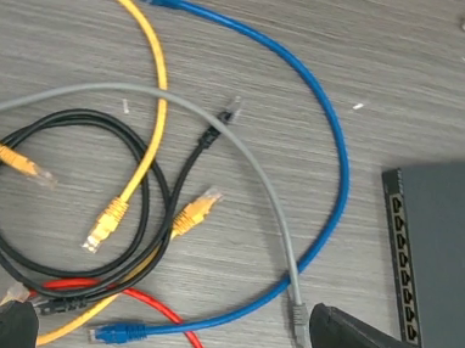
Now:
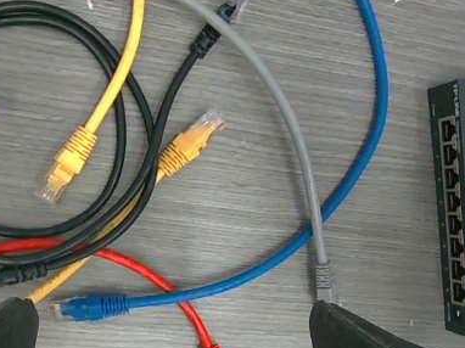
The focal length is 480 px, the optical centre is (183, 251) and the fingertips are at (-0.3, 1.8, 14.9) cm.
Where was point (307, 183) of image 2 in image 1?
[286, 242]
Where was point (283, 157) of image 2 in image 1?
[268, 222]
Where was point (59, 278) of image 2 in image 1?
[95, 309]
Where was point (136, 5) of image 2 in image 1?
[160, 111]
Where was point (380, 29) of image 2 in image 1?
[342, 129]
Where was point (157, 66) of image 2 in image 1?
[174, 154]
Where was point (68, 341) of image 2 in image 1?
out of view
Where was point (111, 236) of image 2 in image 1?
[135, 279]
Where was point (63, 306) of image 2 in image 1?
[97, 331]
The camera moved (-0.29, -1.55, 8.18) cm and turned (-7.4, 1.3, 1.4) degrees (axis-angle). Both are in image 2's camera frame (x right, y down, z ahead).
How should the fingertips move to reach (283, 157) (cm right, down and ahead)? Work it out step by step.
Match in image 1: (268, 222)
Lens distortion: small
Without the rotation = (268, 222) rotated by (7.4, -1.3, -1.4) degrees = (257, 157)
Parallax in x = 257 - 283 = -26 px
Pixels from centre = 257 - 183 = 74 px
Depth = (focal length × move right - pixels from centre × move ahead) / parallax = (480 × (-0.29) - 74 × 8.18) / (-26) = (-139.2 - 605.32) / (-26) = -744.52 / (-26) = 28.6 cm
Right of the camera = (x - centre x) × depth / focal length = (283 - 183) × 28.6 / 480 = 6.0 cm
Down from the camera = (y - centre y) × depth / focal length = (157 - 251) × 28.6 / 480 = -5.6 cm
From the fingertips = (right, down, depth) - fingertips = (6.0, -5.6, 28.6) - (-0.3, 1.8, 14.9) = (6.3, -7.4, 13.7) cm
If I closed now, would that point be between the fingertips? no
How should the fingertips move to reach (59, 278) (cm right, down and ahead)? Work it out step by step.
Match in image 1: (95, 309)
Lens distortion: small
Without the rotation = (95, 309) rotated by (7.4, -1.3, -1.4) degrees = (85, 249)
Parallax in y = 249 - 278 = -29 px
Pixels from centre = 249 - 251 = -2 px
Depth = (focal length × move down - pixels from centre × move ahead) / parallax = (480 × (-1.55) - (-2) × 8.18) / (-29) = (-744 - (-16.36)) / (-29) = -727.64 / (-29) = 25.1 cm
Right of the camera = (x - centre x) × depth / focal length = (59 - 183) × 25.1 / 480 = -6.5 cm
Down from the camera = (y - centre y) × depth / focal length = (278 - 251) × 25.1 / 480 = 1.4 cm
From the fingertips = (right, down, depth) - fingertips = (-6.5, 1.4, 25.1) - (-0.3, 1.8, 14.9) = (-6.2, -0.4, 10.2) cm
If I closed now, would that point be between the fingertips? no
